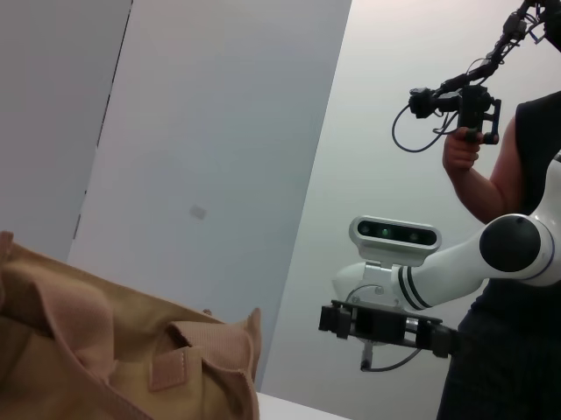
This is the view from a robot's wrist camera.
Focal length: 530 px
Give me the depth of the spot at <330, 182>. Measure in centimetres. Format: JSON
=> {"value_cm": 148.7}
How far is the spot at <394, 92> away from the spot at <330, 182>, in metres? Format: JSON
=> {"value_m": 0.320}
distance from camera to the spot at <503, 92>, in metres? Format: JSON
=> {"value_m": 1.614}
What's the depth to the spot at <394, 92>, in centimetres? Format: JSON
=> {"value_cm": 152.1}
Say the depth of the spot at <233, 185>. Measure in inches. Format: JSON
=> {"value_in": 39.3}
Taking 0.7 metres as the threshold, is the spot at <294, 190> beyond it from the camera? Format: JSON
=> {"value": true}
